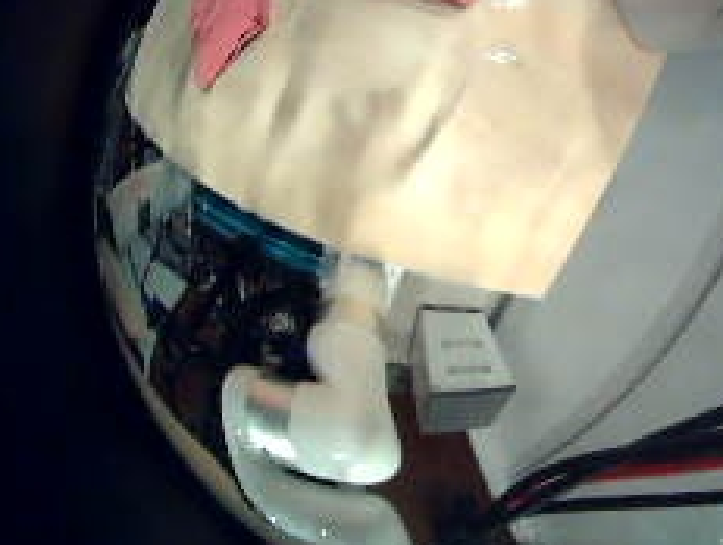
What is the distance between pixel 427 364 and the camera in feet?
3.534

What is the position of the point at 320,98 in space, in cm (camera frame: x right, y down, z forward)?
(-7.7, -20.3, 27.7)

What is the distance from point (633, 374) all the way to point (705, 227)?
1.763 feet

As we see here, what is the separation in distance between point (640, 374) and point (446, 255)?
2.478ft

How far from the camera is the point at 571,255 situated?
2.317 ft

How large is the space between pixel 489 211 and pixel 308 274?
13.66 inches

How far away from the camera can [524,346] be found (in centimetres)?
99.7

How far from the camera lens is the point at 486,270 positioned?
37.0 cm

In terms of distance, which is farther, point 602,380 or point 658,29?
point 602,380

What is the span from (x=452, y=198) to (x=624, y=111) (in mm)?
344

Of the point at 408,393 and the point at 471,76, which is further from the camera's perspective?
the point at 408,393

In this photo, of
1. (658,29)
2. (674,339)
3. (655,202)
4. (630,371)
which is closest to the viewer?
(658,29)

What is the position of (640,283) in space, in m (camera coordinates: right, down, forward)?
(0.795, 0.122, 0.390)

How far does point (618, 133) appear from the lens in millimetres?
167

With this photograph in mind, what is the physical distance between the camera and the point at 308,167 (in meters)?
0.333

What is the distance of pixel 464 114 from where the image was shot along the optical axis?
0.238m

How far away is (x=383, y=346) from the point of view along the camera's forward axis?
0.310m

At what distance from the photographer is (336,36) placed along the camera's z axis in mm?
228

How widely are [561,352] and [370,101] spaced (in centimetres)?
106.8

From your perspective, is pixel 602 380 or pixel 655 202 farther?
pixel 602 380

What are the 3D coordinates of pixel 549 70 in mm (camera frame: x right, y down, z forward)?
(213, -268, 164)

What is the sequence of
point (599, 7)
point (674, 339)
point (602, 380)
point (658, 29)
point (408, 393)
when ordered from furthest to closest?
point (408, 393) > point (602, 380) > point (674, 339) > point (599, 7) > point (658, 29)

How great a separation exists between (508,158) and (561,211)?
14.4 centimetres
